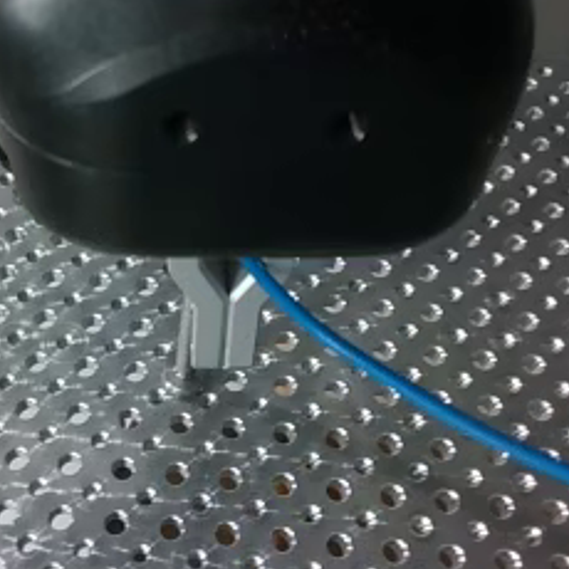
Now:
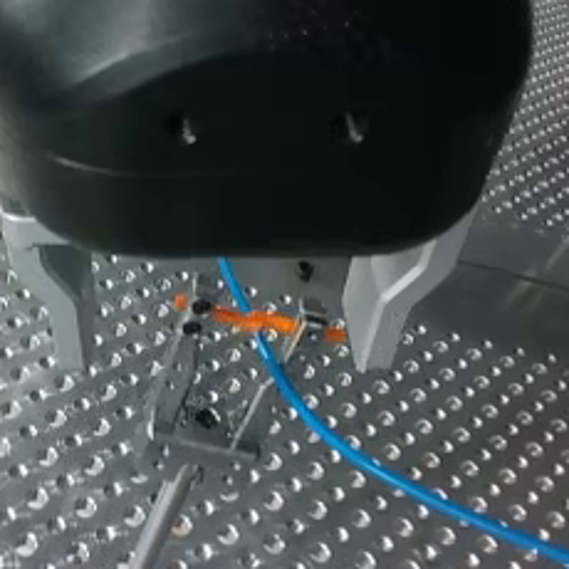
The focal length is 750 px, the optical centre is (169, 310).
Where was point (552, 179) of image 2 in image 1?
out of view
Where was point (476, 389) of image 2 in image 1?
[567, 127]
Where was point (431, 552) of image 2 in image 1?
[505, 299]
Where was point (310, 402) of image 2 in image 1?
hidden
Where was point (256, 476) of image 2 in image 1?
hidden
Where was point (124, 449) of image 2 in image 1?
hidden
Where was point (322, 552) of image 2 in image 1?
[387, 309]
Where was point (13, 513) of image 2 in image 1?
[79, 298]
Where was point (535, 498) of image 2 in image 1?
out of view
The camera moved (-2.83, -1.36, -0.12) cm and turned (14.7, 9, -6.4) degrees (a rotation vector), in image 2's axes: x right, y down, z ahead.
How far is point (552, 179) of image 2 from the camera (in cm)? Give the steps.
In image 1: out of view, so can't triangulate
Estimated depth: about 58.3 cm
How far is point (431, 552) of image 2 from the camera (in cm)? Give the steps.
In image 1: (505, 299)
Lens distortion: small
Corrected for the turn = (505, 299) rotated by (-14.7, -9, 6.4) degrees = (369, 521)
Disparity in x = 369 - 431 = -62 px
Pixels from centre = 369 - 169 = 200 px
Depth = (focal length * move right - pixels from centre * move ahead) / disparity = (750 * (-2.83) - 200 * (-0.12)) / (-62) = (-2122.5 - (-24)) / (-62) = -2098.5 / (-62) = 33.8 cm
